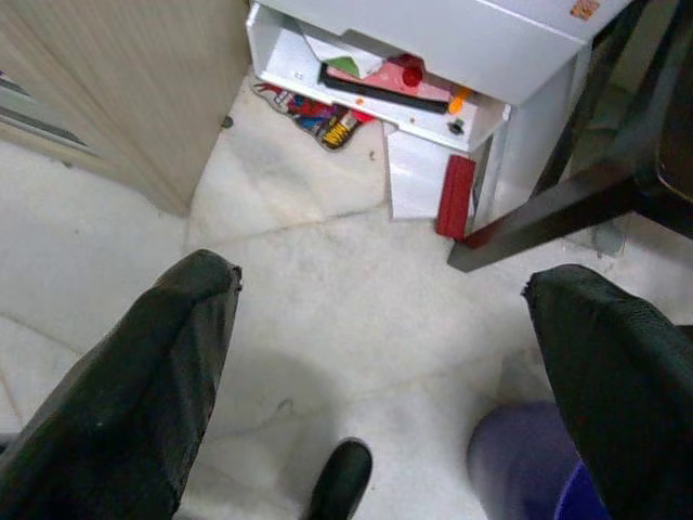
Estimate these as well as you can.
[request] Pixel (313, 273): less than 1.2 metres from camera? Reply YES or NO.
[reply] YES
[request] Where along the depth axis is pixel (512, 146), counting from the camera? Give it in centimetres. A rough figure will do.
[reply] 63
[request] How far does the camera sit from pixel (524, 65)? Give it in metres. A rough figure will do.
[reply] 0.51
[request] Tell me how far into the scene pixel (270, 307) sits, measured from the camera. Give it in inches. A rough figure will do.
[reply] 27
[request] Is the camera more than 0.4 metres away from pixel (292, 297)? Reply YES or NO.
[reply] YES
